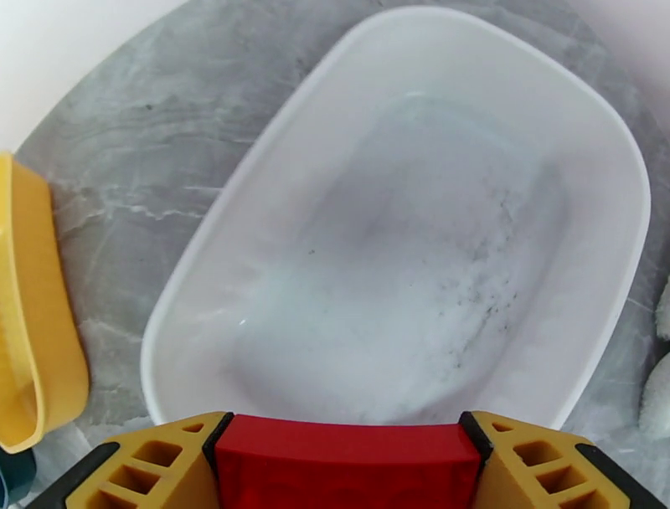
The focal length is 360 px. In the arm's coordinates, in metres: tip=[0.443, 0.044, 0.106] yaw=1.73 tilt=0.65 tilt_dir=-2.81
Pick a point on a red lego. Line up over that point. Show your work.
Red lego: at (347, 465)
Spot straight below the gripper: (351, 432)
Error right in the image ≈ 0.002 m
Error up in the image ≈ 0.002 m
Image right, in the arm's axes = (cos(yaw), sin(yaw)) = (cos(1.73), sin(1.73)) = (-0.159, 0.987)
Image up, in the arm's axes = (-sin(yaw), cos(yaw)) = (-0.987, -0.159)
Move = error right × image right + error up × image up = 0.002 × (-0.159, 0.987) + 0.002 × (-0.987, -0.159) = (-0.002, 0.002) m
Goal = tip + move = (0.443, 0.044) + (-0.002, 0.002) = (0.441, 0.046) m
Length of the move = √((-0.002)² + 0.002²) = 0.003 m
Already lined up (within 0.02 m)? 0.003 < 0.02, so yes
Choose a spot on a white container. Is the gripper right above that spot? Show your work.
White container: at (201, 269)
Spot straight below the gripper: (351, 432)
Error right in the image ≈ -0.065 m
Error up in the image ≈ 0.052 m
Image right, in the arm's axes = (cos(yaw), sin(yaw)) = (cos(1.73), sin(1.73)) = (-0.159, 0.987)
Image up, in the arm's axes = (-sin(yaw), cos(yaw)) = (-0.987, -0.159)
Move = error right × image right + error up × image up = -0.065 × (-0.159, 0.987) + 0.052 × (-0.987, -0.159) = (-0.041, -0.072) m
Goal = tip + move = (0.443, 0.044) + (-0.041, -0.072) = (0.402, -0.028) m
Length of the move = √((-0.041)² + (-0.072)²) = 0.083 m
Lined up (within 0.02 m)? 0.083 ≥ 0.02, so no
